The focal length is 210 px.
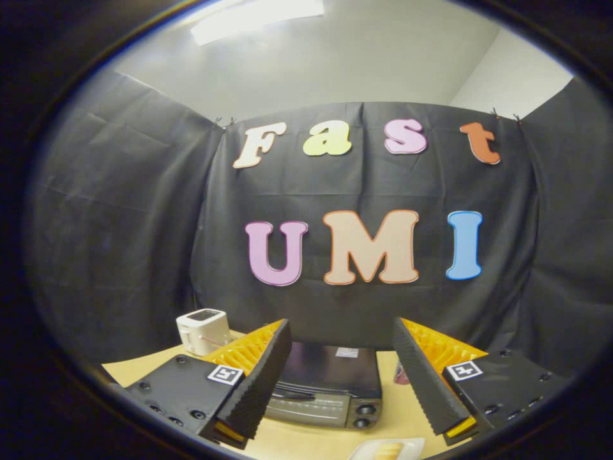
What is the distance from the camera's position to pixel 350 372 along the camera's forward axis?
1.018 ft

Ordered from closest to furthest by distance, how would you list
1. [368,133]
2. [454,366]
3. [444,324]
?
[454,366], [444,324], [368,133]

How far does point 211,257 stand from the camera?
37.94 inches

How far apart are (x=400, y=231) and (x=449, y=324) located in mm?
472

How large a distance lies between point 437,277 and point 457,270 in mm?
87

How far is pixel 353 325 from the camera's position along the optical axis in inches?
27.66

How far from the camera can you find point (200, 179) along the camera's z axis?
1.03m

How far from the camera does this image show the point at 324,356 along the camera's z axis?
0.39 metres

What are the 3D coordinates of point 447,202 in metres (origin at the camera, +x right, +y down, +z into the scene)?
(0.515, -0.127, 0.642)

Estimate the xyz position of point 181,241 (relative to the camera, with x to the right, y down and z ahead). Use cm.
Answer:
(-64.9, 5.5, 92.7)

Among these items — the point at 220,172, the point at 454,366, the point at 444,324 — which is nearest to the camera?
the point at 454,366

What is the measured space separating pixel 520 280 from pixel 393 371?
679mm

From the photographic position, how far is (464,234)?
23.79 inches

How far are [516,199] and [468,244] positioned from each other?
352mm

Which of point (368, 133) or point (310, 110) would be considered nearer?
point (368, 133)

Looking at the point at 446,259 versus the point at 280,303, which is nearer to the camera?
the point at 446,259

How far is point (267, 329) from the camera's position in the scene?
0.13 metres

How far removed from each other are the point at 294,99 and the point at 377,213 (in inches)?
39.88

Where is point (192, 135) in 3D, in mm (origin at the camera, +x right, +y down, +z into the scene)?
(-685, -612, 948)

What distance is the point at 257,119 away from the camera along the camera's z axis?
1050 mm

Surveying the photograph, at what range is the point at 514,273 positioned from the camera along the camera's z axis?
50.3cm

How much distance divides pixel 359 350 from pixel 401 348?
15.36 inches

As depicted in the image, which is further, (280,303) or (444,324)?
(280,303)
